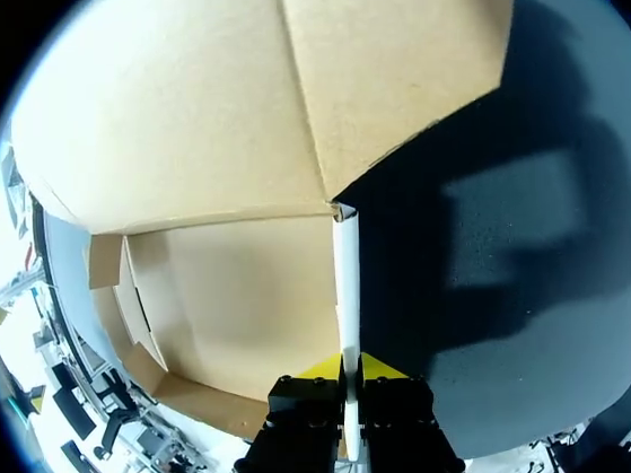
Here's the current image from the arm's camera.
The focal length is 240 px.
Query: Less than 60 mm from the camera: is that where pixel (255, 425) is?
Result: No
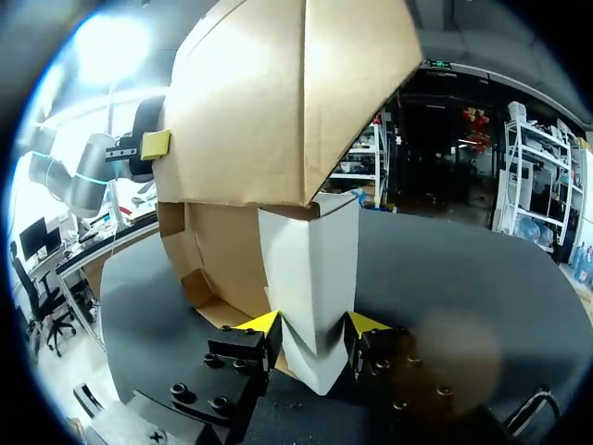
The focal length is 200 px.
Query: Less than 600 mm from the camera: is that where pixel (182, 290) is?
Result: Yes
